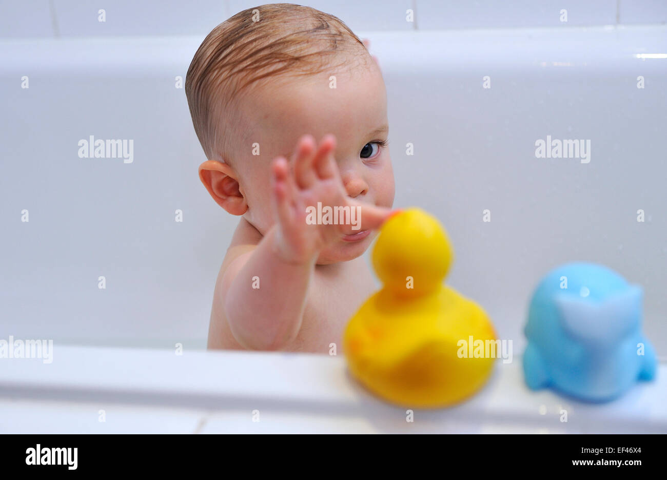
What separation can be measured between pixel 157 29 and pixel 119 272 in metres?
0.52

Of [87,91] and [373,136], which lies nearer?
[373,136]

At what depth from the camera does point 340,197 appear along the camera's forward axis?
504 mm

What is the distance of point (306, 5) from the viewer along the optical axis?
1.31 m

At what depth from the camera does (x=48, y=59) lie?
124cm

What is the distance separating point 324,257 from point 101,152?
661mm

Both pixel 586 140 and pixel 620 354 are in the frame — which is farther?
pixel 586 140

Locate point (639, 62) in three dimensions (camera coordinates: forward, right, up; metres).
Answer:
(1.10, 0.53, 0.31)

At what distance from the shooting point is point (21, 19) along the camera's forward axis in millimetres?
1390

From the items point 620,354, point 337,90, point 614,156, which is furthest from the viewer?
point 614,156

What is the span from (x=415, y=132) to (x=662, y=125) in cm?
43

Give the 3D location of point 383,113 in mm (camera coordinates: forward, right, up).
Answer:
(792, 62, 158)

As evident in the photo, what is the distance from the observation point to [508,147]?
3.90ft

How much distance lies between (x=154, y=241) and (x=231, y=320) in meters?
0.70

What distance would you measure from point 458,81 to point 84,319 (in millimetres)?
880

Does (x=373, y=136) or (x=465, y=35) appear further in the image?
(x=465, y=35)

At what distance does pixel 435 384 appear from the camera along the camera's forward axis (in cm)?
45

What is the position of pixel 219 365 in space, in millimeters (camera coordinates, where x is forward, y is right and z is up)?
(507, -91, -100)

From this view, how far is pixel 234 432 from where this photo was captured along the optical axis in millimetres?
475

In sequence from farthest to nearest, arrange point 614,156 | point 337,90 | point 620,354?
1. point 614,156
2. point 337,90
3. point 620,354

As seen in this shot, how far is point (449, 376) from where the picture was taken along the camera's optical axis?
45 centimetres

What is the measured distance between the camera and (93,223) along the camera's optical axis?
1.30 meters
